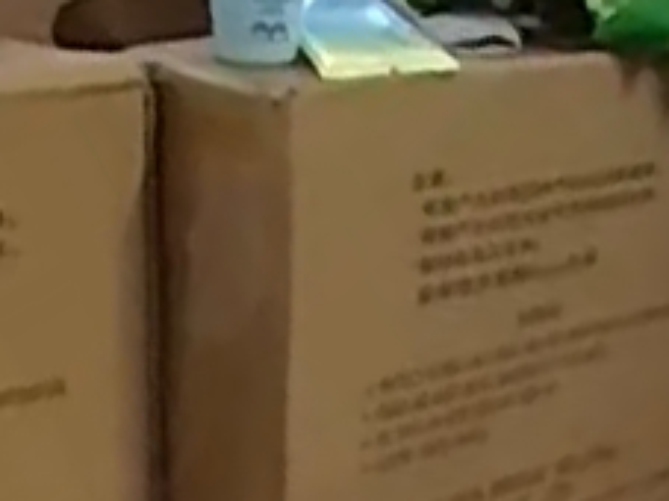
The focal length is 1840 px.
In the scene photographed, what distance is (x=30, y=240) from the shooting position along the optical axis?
2.225 ft

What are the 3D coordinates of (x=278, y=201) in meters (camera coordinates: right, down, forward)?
(-0.020, -0.018, 0.671)

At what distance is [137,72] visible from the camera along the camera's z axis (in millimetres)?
720

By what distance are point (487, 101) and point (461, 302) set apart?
3.23 inches

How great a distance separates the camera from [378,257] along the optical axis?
0.71m

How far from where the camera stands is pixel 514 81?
0.75 meters

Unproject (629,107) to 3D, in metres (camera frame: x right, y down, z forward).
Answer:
(0.130, -0.063, 0.812)

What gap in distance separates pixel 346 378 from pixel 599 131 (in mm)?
175

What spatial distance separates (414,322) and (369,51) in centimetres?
10.9

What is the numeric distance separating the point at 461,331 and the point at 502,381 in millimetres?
38

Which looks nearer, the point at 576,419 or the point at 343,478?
the point at 343,478

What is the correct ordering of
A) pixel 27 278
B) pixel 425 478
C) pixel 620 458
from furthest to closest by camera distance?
pixel 620 458, pixel 425 478, pixel 27 278

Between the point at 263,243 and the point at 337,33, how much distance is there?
11.8 cm

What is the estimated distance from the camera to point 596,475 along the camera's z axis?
2.727 ft

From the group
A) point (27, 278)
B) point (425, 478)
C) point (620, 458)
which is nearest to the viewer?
point (27, 278)

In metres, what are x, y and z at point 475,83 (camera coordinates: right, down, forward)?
(0.056, -0.066, 0.731)

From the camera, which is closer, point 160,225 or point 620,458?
point 160,225

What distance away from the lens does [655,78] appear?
2.695 ft

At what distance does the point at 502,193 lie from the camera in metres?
0.76

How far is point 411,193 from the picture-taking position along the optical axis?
715 millimetres

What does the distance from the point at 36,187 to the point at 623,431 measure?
311 mm

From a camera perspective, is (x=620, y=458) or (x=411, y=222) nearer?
(x=411, y=222)

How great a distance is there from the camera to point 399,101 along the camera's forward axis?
704 mm
